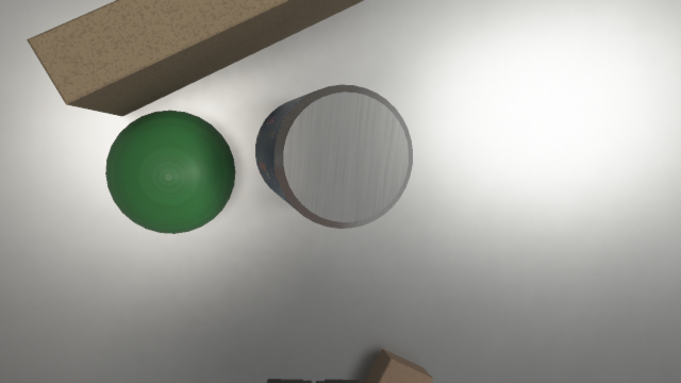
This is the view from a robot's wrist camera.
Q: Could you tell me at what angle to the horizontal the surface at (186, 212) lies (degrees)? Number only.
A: 37
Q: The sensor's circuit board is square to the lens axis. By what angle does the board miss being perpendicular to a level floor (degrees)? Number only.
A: 74
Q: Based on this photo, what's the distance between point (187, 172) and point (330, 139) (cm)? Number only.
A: 8.2
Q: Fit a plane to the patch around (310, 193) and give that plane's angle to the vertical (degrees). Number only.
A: 90
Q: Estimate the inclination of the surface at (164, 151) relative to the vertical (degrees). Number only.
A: 67
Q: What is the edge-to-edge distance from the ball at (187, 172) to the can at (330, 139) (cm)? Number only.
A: 1.6
